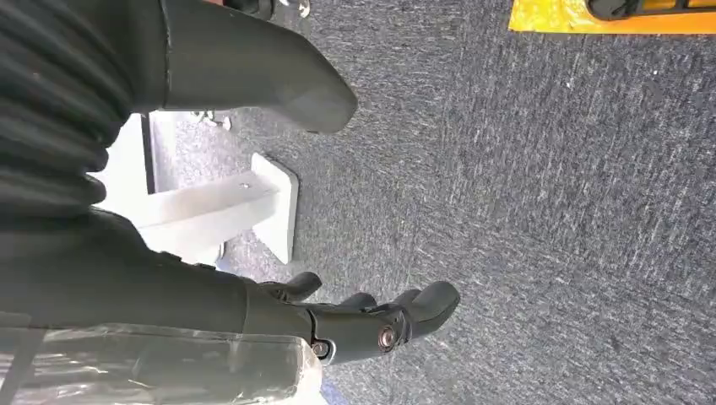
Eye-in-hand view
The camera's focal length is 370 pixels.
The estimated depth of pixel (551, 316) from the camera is 61.7 cm.
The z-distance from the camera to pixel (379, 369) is 98.9 cm.
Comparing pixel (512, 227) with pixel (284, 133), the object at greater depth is pixel (284, 133).
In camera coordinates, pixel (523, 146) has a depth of 60.4 cm.
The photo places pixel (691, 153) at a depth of 44.7 cm.
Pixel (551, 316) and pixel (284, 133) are 87.9 cm apart.
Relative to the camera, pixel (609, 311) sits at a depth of 54.8 cm.
